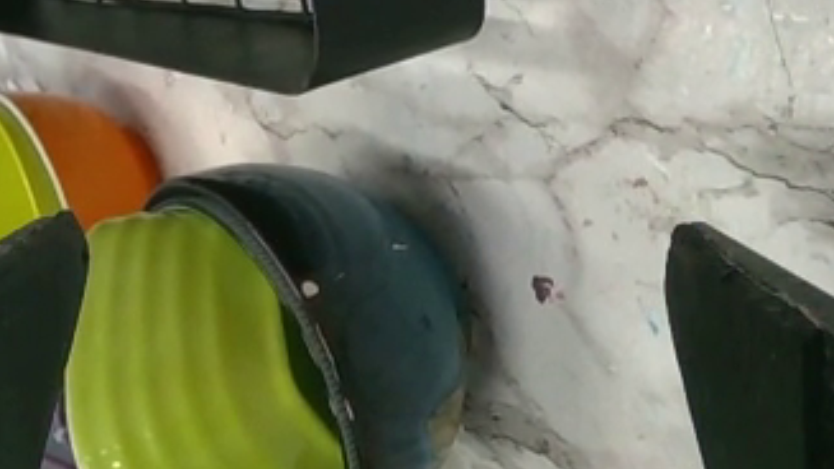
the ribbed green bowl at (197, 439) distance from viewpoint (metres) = 0.24
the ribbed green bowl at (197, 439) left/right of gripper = left
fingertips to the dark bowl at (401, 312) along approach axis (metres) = 0.05
